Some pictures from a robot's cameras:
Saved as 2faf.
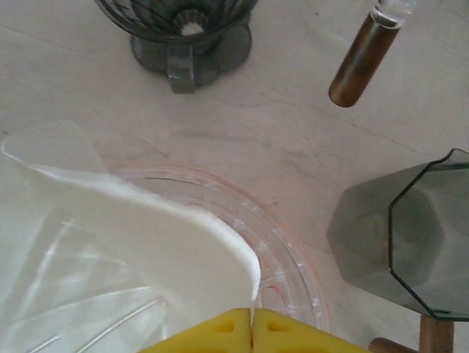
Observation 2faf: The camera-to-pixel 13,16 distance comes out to 290 mm.
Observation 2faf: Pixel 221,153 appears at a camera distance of 276 mm.
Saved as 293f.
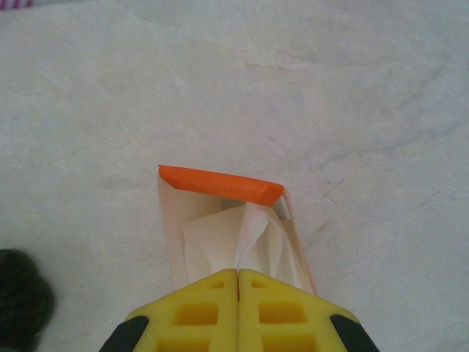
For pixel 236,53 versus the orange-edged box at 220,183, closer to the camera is the orange-edged box at 220,183.
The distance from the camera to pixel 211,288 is 78 mm.
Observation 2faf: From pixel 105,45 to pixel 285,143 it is 161 mm.
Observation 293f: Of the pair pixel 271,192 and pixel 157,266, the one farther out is pixel 157,266.
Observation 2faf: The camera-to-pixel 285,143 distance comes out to 277 mm.
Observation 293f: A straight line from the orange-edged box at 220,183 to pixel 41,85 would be 239 mm long.
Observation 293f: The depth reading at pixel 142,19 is 272 mm.
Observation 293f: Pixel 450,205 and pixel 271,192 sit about 218 mm from each other.
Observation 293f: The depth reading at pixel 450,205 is 243 mm.
